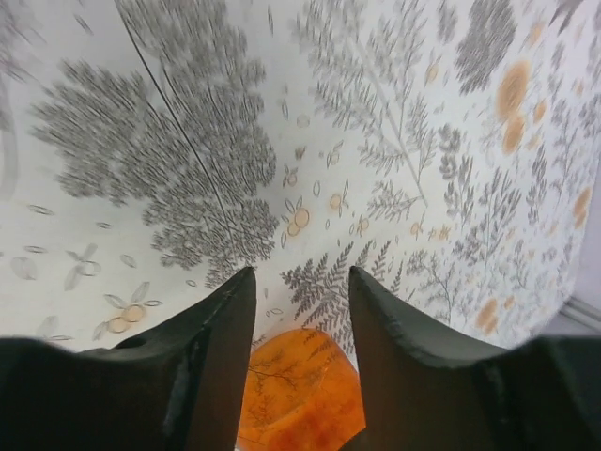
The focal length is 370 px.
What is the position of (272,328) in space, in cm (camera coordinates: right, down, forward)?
(-1.9, 6.1, 22.6)

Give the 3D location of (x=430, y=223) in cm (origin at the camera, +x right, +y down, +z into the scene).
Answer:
(9.7, -0.5, 28.3)

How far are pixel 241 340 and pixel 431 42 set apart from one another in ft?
0.629

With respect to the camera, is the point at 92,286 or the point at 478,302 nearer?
the point at 92,286

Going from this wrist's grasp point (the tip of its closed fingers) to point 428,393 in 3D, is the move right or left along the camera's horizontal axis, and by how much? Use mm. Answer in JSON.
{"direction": "right", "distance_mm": 21}

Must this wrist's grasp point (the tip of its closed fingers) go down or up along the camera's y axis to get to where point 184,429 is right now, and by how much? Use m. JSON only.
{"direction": "down", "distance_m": 0.017}

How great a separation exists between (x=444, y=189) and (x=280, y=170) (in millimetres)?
150

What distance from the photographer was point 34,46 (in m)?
0.112

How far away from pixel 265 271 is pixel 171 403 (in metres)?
0.145

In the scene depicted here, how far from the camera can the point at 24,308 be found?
14.0 centimetres

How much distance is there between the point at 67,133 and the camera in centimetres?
12.6

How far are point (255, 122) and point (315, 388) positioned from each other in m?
0.207

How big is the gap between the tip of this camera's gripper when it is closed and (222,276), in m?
0.056

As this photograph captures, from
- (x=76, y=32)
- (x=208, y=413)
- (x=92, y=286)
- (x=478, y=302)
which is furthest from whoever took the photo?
(x=478, y=302)

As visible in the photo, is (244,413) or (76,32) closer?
(76,32)

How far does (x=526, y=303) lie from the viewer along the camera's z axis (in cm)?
51.2

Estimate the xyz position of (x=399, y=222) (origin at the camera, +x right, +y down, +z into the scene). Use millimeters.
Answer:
(67, -5, 259)

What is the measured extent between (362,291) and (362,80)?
0.122 m

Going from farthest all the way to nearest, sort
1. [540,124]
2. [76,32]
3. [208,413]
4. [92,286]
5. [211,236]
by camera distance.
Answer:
[540,124] → [211,236] → [92,286] → [76,32] → [208,413]

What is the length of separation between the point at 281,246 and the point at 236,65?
0.311 ft

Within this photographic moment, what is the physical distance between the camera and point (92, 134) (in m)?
0.130

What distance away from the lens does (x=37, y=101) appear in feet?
0.385

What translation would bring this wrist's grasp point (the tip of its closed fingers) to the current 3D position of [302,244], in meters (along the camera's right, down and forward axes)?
(0.001, -0.011, 0.063)

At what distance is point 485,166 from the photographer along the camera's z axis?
0.298m

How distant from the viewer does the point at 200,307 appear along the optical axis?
0.100 metres

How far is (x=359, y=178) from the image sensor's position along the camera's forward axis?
218 mm

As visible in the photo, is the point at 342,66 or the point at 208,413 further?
the point at 342,66
